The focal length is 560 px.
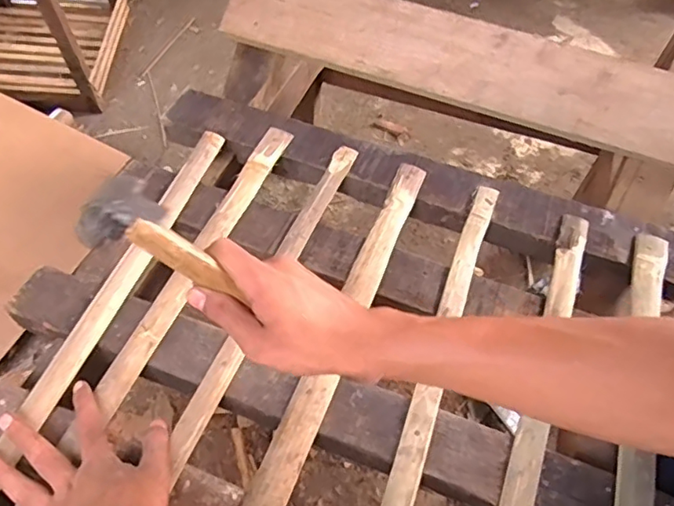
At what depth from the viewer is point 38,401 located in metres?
0.477

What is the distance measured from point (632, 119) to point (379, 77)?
287 mm

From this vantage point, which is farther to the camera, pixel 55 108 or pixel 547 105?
pixel 55 108

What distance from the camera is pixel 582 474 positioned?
460 millimetres

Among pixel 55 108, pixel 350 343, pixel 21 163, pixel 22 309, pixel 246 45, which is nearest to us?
pixel 350 343

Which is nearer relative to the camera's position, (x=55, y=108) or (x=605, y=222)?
(x=605, y=222)

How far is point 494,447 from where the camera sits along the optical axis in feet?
1.546

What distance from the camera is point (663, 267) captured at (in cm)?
57.9

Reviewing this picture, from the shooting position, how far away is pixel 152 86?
124.6cm

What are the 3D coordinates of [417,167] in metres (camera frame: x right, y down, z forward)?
(0.091, -0.097, 0.638)

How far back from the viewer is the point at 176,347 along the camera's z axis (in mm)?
519

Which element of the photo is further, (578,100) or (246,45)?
(246,45)

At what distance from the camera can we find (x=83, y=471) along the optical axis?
16.69 inches

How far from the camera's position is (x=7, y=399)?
1.595ft

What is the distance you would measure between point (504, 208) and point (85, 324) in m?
0.447

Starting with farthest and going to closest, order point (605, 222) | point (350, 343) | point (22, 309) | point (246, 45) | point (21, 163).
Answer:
1. point (21, 163)
2. point (246, 45)
3. point (605, 222)
4. point (22, 309)
5. point (350, 343)

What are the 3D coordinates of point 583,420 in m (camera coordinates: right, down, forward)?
(0.145, 0.099, 0.333)

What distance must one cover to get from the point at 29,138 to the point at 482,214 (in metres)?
0.818

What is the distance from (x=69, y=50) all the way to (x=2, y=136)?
0.205 metres

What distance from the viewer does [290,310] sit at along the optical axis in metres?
0.366

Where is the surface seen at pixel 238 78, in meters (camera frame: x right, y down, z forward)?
(-0.127, -0.225, 0.718)

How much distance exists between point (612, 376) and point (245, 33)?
579 mm

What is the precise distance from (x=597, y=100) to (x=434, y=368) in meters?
0.432
